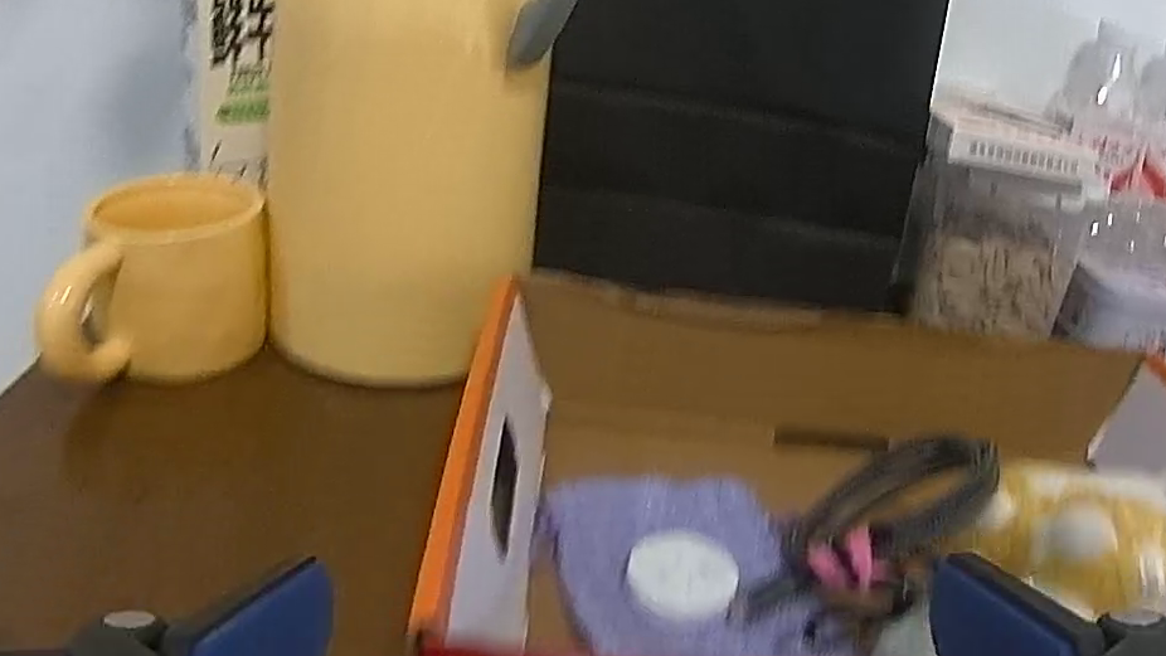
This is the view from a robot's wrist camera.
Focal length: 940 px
Which is farther away in this picture, the white round disc or the yellow mug?
The yellow mug is the farther one.
Given the yellow thermos jug and the black paper bag, return the one closer to the camera.
The yellow thermos jug, by the look of it.
The seed jar or the purple cloth, which one's closer?
the purple cloth
the depth at the yellow-white plush? Use centimeters. Roughly is fine.
Estimated at 28 centimetres.
the white round disc broader than 2 centimetres
Yep.
